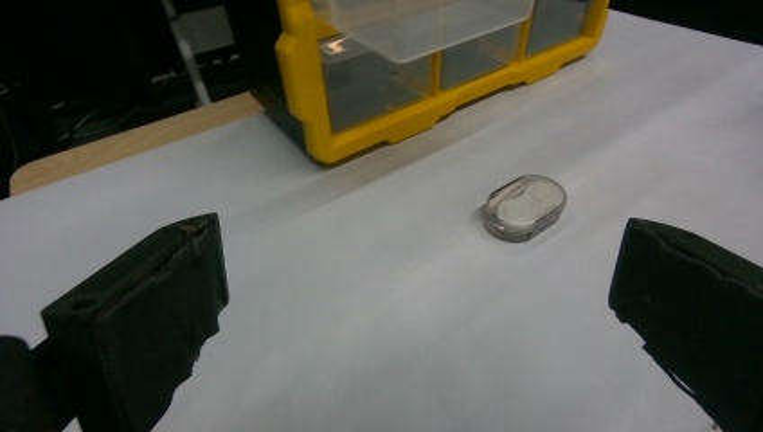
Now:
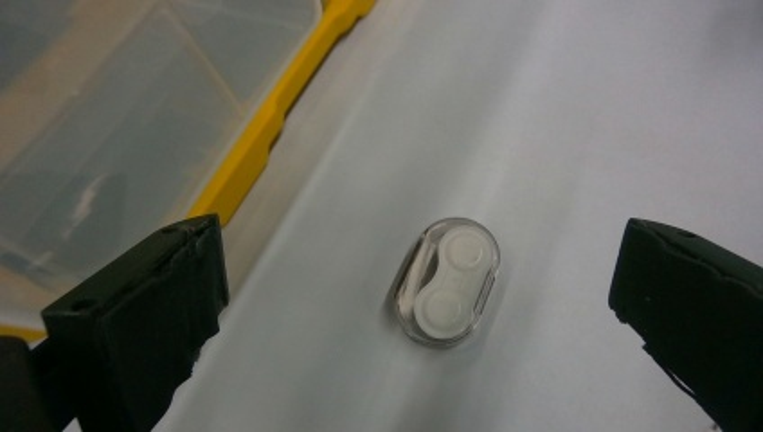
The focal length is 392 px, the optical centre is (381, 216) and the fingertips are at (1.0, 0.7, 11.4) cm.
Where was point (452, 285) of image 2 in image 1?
[528, 204]
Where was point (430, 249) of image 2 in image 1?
[523, 185]
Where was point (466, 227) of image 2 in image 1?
[551, 183]
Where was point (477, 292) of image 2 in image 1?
[543, 214]
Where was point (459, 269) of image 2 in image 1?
[536, 199]
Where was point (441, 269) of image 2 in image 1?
[525, 195]
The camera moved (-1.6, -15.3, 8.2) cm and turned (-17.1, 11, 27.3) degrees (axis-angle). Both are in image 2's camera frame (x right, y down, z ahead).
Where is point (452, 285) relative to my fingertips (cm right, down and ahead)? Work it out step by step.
In image 1: (528, 204)
Lens distortion: small
Without the rotation = (528, 204) rotated by (17.1, -11, -27.3) degrees = (407, 38)
Parallax in y = 38 − 285 = -247 px
Pixels from centre = 38 − 216 = -178 px
Depth = (focal length × move down − pixels from centre × move ahead) / parallax = (392 × (-15.3) − (-178) × 8.2) / (-247) = (-5997.6 − (-1459.6)) / (-247) = -4538 / (-247) = 18.4 cm
Right of the camera = (x − centre x) × depth / focal length = (452 − 381) × 18.4 / 392 = 3.3 cm
Down from the camera = (y − centre y) × depth / focal length = (285 − 216) × 18.4 / 392 = 3.2 cm
From the fingertips = (right, down, depth) − fingertips = (3.3, 3.2, 18.4) − (1.0, 0.7, 11.4) = (2.3, 2.5, 7.0) cm
Between the fingers? no
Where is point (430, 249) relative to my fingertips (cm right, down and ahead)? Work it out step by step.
In image 1: (523, 185)
Lens distortion: small
Without the rotation = (523, 185) rotated by (17.1, -11, -27.3) degrees = (394, 20)
Parallax in y = 20 − 249 = -229 px
Pixels from centre = 20 − 216 = -196 px
Depth = (focal length × move down − pixels from centre × move ahead) / parallax = (392 × (-15.3) − (-196) × 8.2) / (-229) = (-5997.6 − (-1607.2)) / (-229) = -4390.4 / (-229) = 19.2 cm
Right of the camera = (x − centre x) × depth / focal length = (430 − 381) × 19.2 / 392 = 2.4 cm
Down from the camera = (y − centre y) × depth / focal length = (249 − 216) × 19.2 / 392 = 1.6 cm
From the fingertips = (right, down, depth) − fingertips = (2.4, 1.6, 19.2) − (1.0, 0.7, 11.4) = (1.4, 0.9, 7.8) cm
Between the fingers? no
